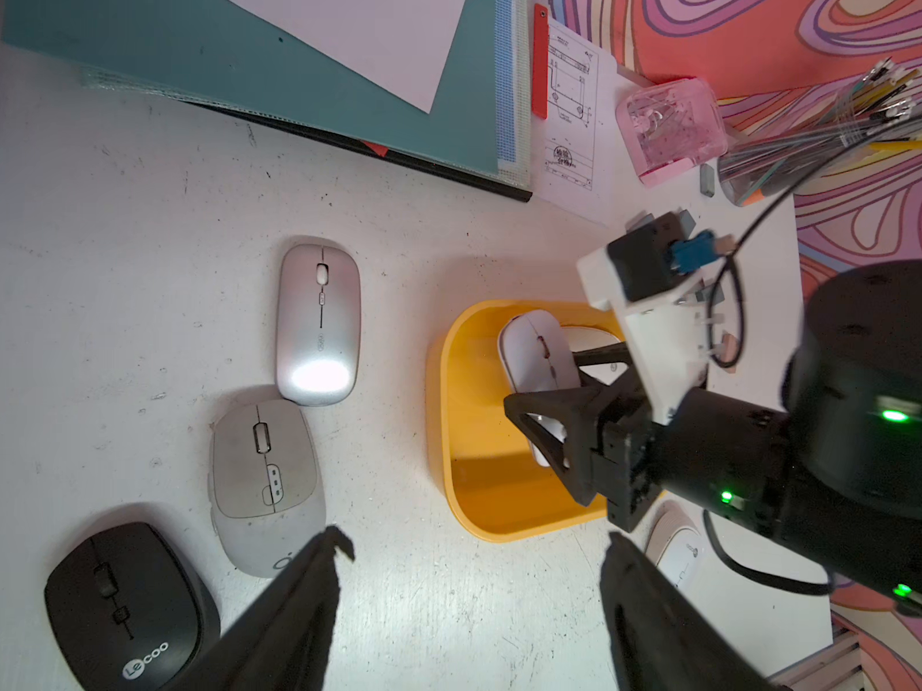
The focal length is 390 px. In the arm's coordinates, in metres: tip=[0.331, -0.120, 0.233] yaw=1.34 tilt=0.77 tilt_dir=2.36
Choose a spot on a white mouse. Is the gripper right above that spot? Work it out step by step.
White mouse: at (537, 354)
Spot straight below the gripper: (334, 458)
Offset right in the image ≈ 0.123 m
Offset up in the image ≈ 0.071 m
Image right, in the arm's axes = (cos(yaw), sin(yaw)) = (cos(1.34), sin(1.34)) = (0.229, 0.973)
Image up, in the arm's axes = (-sin(yaw), cos(yaw)) = (-0.973, 0.229)
Move = offset right × image right + offset up × image up = 0.123 × (0.229, 0.973) + 0.071 × (-0.973, 0.229) = (-0.041, 0.136) m
Target = tip + move = (0.331, -0.120) + (-0.041, 0.136) = (0.290, 0.016) m
Distance to move = √((-0.041)² + 0.136²) = 0.142 m
Lined up (within 0.02 m)? 0.142 ≥ 0.02, so no
